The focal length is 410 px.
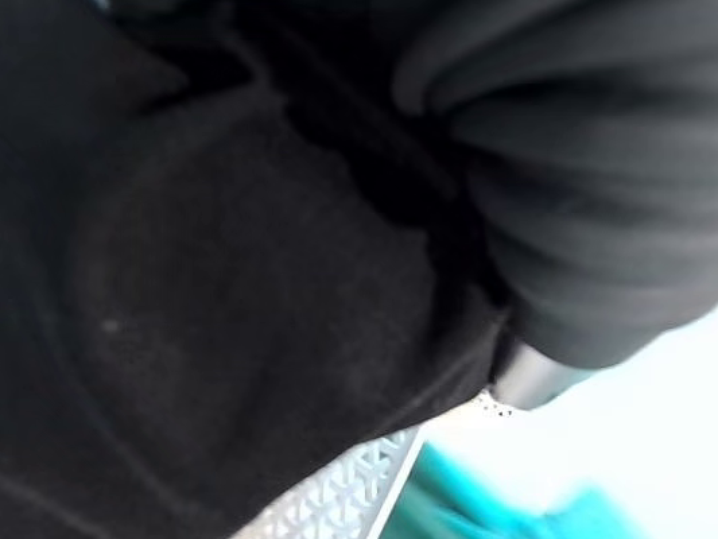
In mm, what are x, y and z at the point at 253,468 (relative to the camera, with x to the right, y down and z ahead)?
(-20, 38, 77)

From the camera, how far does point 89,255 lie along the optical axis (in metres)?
0.078

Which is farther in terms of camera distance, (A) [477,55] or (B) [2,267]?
(B) [2,267]

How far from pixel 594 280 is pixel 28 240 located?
102 mm

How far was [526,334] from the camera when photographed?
70 millimetres

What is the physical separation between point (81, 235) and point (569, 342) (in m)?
0.090

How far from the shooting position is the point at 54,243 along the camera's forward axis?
8.1 cm

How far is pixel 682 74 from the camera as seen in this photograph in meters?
0.042

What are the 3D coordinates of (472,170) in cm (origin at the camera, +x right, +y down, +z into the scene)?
(1.8, -1.6, 6.6)

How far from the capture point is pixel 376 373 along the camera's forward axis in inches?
2.80

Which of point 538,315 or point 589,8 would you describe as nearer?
point 589,8

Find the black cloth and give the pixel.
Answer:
[174,291]

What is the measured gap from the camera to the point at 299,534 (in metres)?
0.117

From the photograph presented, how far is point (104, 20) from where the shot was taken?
0.088 meters

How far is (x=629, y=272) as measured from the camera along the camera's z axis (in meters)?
0.057

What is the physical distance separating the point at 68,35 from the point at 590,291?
10.9cm

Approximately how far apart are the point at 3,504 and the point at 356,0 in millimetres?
113
